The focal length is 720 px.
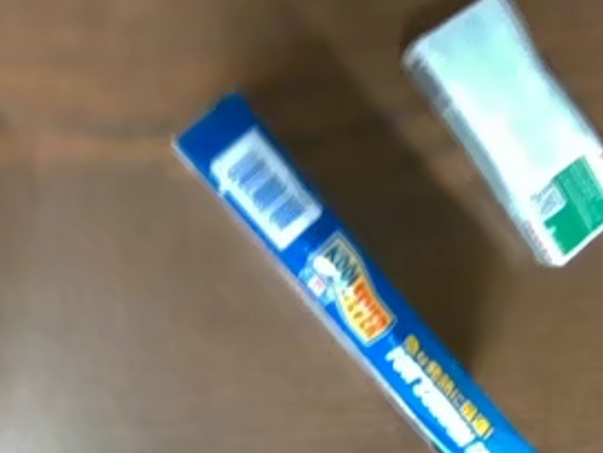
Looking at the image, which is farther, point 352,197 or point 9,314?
point 352,197

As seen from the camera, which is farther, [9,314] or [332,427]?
[332,427]

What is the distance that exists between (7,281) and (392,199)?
0.566 feet

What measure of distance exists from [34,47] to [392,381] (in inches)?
8.27

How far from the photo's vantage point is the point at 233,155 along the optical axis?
221 millimetres

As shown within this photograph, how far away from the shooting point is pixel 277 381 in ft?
1.061

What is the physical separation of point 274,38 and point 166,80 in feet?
0.175

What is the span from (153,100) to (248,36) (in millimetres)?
52

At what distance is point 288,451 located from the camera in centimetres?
32.3

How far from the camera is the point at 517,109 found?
0.313 m

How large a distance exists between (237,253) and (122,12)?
0.392 feet

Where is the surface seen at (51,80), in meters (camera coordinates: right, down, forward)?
(-0.109, -0.064, 0.312)

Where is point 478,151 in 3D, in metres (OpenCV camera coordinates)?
(0.080, -0.034, 0.323)

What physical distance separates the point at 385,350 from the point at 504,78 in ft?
0.494

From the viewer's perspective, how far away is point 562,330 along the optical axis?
0.346 metres

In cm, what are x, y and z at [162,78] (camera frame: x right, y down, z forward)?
(-6.2, -6.7, 32.0)

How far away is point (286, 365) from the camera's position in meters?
0.324

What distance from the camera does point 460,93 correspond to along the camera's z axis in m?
0.312

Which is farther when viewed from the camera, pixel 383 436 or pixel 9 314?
pixel 383 436

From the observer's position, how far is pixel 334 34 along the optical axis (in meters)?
0.333

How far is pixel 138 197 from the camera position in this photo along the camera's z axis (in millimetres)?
316
